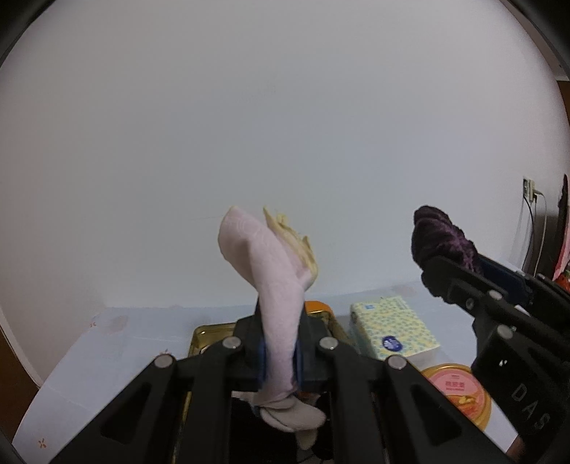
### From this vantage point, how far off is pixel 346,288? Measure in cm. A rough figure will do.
41

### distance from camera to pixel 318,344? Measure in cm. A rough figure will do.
8

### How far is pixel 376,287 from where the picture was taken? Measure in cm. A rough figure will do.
42

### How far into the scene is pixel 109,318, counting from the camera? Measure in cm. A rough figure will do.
33

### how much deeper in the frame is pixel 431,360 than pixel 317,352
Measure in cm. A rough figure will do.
10

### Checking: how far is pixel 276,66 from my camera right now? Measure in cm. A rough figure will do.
29

